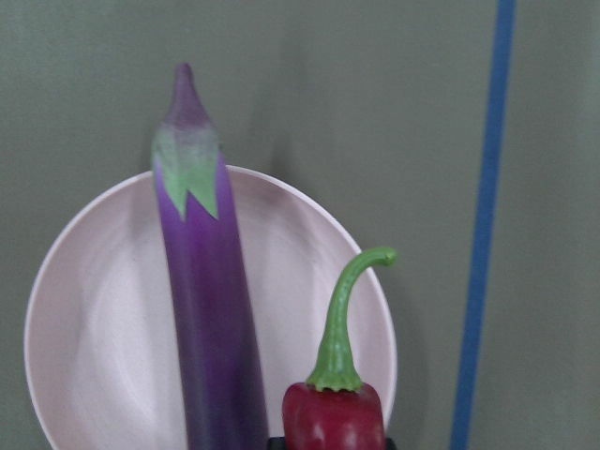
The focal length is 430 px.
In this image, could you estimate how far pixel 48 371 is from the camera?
243 millimetres

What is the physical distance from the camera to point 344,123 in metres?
0.257

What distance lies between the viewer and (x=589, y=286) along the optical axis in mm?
247

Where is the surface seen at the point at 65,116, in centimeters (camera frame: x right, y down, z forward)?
(-14.5, -6.8, 26.8)

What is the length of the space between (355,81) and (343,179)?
5.9cm

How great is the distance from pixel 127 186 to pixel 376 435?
0.592 ft

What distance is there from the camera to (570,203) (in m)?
0.248

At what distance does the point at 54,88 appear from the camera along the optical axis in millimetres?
268

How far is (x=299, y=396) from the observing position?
0.432 ft

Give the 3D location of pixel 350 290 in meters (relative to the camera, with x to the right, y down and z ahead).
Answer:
(0.017, 0.022, 0.152)

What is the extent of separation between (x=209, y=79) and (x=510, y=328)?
9.05 inches

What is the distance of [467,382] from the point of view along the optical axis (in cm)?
25.2

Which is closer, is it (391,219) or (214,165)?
(214,165)

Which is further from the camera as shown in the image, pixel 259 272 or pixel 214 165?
pixel 259 272

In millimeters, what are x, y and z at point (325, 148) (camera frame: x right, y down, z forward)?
(15, -46, 258)

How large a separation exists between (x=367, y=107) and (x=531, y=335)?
0.531 ft

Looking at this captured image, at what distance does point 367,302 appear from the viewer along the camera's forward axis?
0.234 meters

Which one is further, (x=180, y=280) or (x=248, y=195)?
(x=248, y=195)

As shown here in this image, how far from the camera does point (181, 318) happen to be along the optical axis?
0.670 ft

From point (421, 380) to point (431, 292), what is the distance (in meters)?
0.051

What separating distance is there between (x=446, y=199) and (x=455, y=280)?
48mm
